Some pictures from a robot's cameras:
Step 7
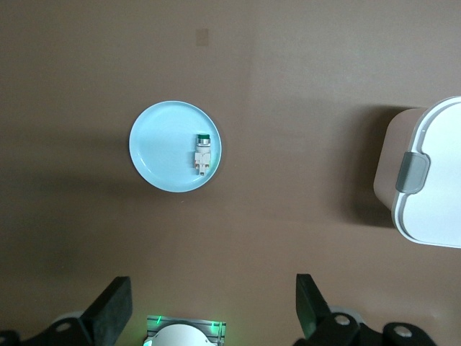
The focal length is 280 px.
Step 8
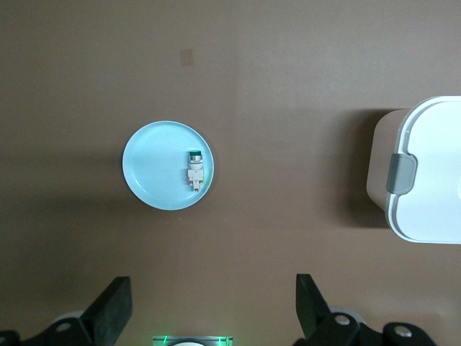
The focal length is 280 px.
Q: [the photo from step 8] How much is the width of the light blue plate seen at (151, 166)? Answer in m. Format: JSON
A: {"answer_m": 0.19}
